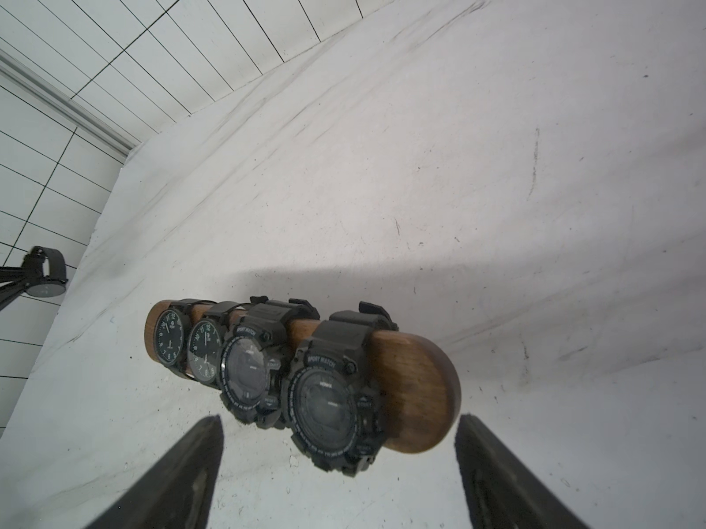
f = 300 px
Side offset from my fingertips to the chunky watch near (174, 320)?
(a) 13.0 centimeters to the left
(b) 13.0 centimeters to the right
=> a
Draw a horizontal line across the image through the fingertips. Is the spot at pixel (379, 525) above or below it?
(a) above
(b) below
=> b
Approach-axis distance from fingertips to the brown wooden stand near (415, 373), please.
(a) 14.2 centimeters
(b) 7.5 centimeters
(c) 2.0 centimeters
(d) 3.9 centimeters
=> d
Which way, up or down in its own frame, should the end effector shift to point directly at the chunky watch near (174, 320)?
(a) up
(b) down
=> b
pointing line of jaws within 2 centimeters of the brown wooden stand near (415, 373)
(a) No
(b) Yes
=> a
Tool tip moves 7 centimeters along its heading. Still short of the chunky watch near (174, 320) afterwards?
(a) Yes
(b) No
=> a
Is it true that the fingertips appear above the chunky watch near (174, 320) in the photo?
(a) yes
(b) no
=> b
